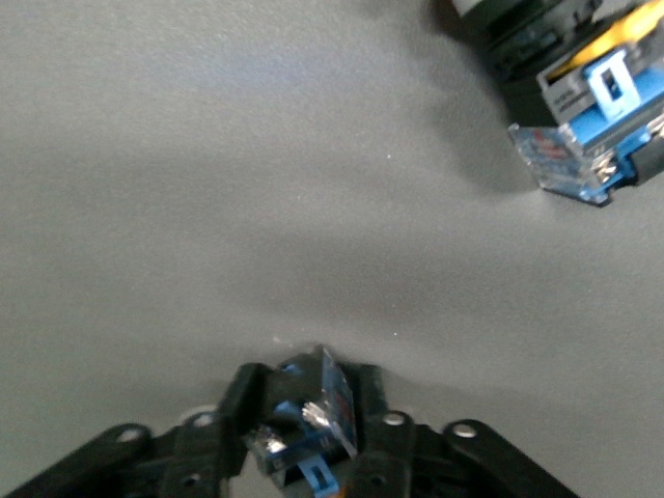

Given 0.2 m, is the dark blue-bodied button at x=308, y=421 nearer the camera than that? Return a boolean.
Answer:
True
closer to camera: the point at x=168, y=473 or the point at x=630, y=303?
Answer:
point at x=168, y=473
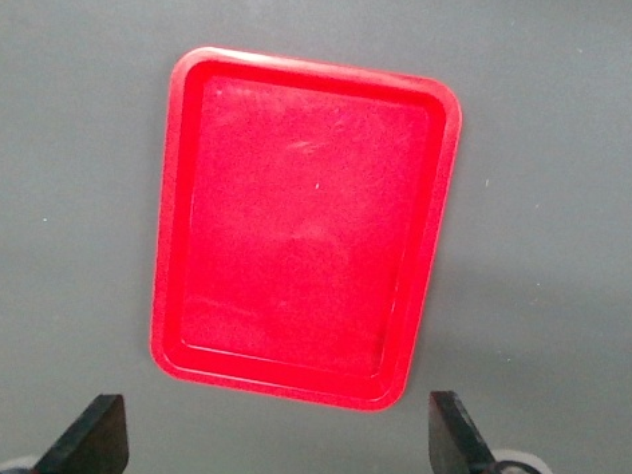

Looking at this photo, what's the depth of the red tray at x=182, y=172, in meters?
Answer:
0.499
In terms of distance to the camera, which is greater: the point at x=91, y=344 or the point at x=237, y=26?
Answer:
point at x=91, y=344
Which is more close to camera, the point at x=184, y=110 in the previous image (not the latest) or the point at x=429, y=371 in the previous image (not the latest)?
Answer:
point at x=184, y=110 in the previous image (not the latest)
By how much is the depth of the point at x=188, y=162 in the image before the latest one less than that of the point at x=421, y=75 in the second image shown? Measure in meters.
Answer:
0.345
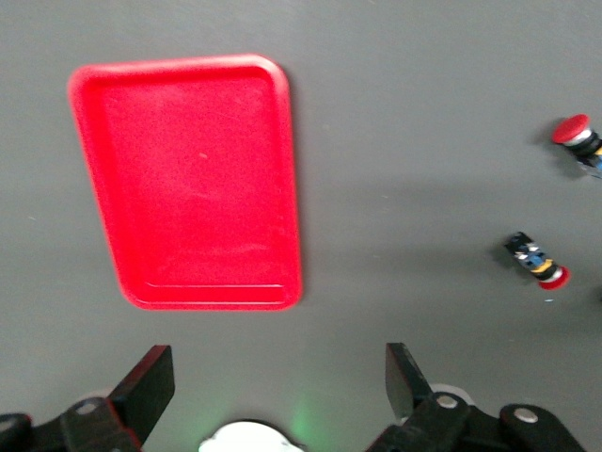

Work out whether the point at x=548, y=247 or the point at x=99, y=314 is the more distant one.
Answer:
point at x=99, y=314
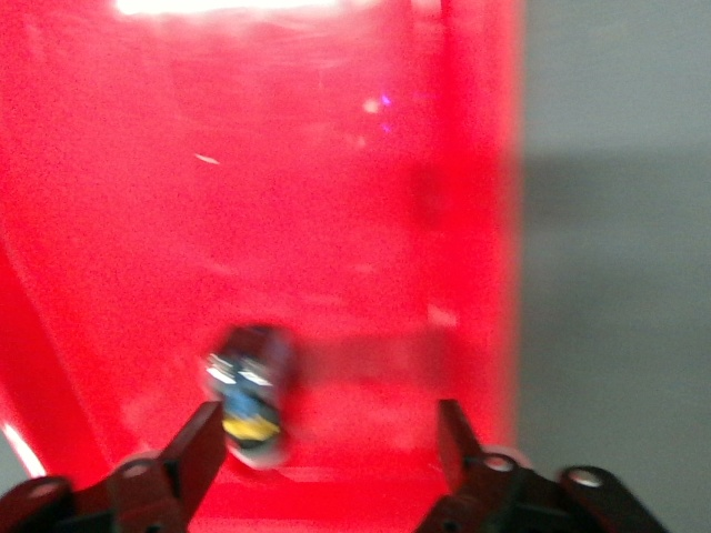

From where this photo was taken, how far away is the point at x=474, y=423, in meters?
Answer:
0.212
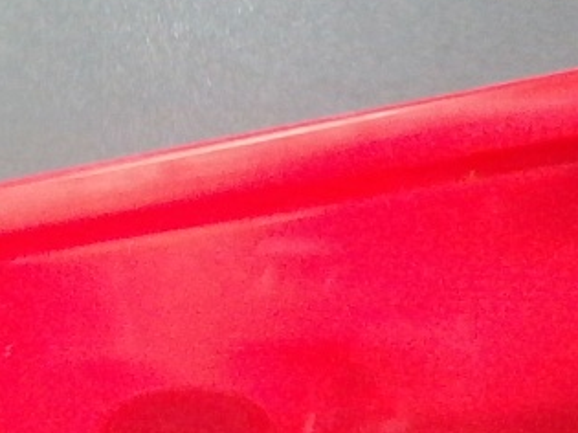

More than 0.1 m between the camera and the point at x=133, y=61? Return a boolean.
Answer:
True
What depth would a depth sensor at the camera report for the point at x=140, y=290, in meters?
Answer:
0.216
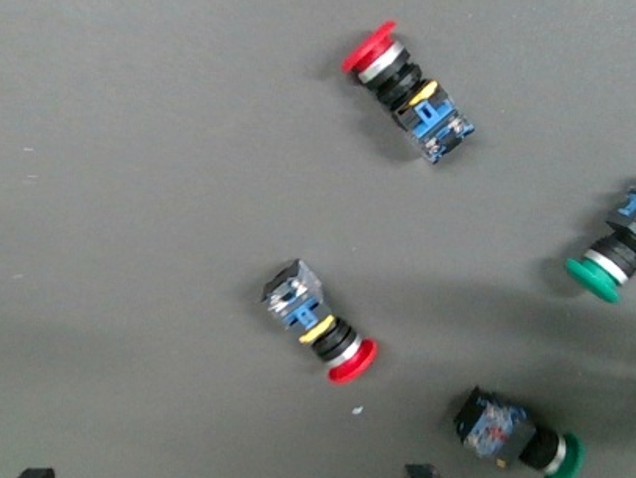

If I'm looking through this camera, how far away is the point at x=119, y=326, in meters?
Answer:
0.404
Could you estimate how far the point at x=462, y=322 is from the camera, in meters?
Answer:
0.408
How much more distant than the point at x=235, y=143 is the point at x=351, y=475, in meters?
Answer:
0.058
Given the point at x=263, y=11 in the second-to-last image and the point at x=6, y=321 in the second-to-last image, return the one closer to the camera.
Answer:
point at x=263, y=11 in the second-to-last image
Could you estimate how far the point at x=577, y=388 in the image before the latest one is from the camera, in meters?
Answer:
0.201
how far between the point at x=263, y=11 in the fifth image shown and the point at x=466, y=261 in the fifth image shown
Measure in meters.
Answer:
0.087
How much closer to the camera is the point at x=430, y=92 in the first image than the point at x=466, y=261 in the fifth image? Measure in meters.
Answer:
0.074
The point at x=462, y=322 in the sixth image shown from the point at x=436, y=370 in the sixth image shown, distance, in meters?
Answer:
0.039
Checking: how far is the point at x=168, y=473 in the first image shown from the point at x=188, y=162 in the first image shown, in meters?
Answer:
0.093
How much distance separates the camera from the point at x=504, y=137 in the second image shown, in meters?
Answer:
0.488
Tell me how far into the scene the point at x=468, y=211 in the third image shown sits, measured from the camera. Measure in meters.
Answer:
0.472
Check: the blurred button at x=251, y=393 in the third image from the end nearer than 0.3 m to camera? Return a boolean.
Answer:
True
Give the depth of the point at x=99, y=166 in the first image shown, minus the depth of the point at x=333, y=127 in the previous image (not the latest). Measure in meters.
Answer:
-0.042
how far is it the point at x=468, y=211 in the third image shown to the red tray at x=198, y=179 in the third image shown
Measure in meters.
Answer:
0.360
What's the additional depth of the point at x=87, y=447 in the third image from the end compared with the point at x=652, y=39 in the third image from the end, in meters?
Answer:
0.113
